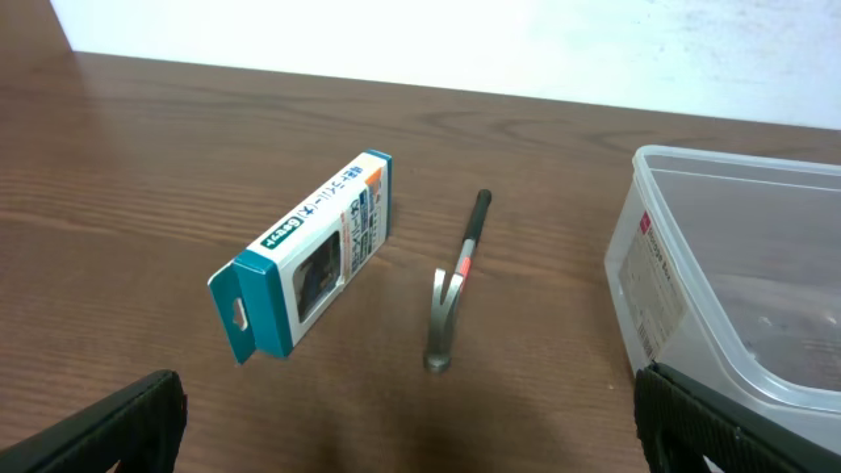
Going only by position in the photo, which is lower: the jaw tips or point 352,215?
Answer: The jaw tips
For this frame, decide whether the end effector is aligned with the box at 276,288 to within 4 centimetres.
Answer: No
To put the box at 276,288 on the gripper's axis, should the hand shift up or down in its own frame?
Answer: Down
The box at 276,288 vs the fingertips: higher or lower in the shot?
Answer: Higher
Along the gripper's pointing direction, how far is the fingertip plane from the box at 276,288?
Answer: Approximately 12.0 centimetres
